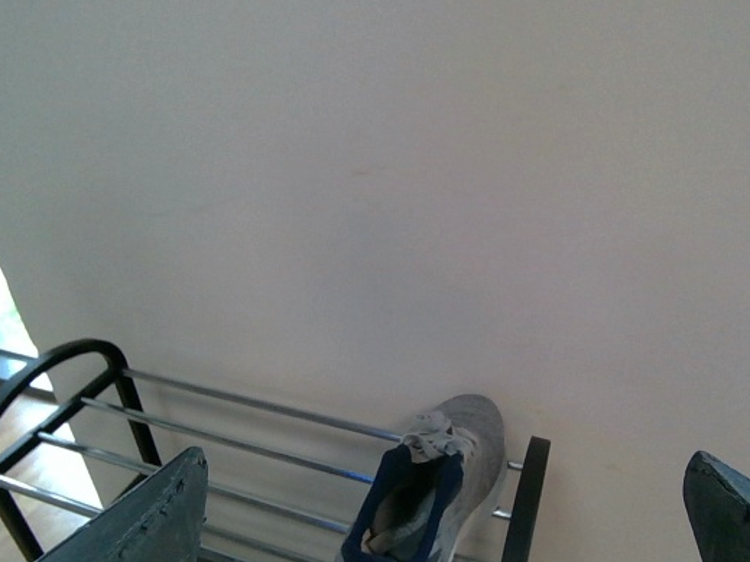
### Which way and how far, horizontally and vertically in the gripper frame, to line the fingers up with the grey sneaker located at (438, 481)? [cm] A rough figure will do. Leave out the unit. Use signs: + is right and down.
2, 22

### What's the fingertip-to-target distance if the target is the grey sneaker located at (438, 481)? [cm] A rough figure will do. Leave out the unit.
32

